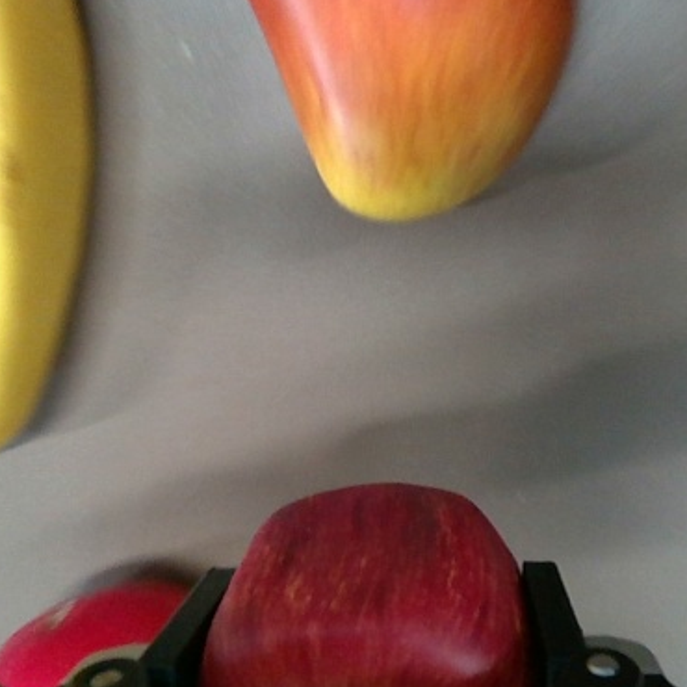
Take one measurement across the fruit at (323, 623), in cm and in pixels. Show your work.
True size ≈ 5.4 cm
Edges: (212, 623), (526, 623)
Apparent size = 526 − 212 = 314 px
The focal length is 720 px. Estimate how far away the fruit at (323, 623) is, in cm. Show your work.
Depth = focal length × true size / apparent size = 720 × 5.4 / 314 = 12.4 cm
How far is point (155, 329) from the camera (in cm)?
20.0
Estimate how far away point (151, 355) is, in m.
0.203
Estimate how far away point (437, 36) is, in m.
0.117
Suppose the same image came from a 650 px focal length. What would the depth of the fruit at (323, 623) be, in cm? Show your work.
Depth = focal length × true size / apparent size = 650 × 5.4 / 314 = 11.2 cm
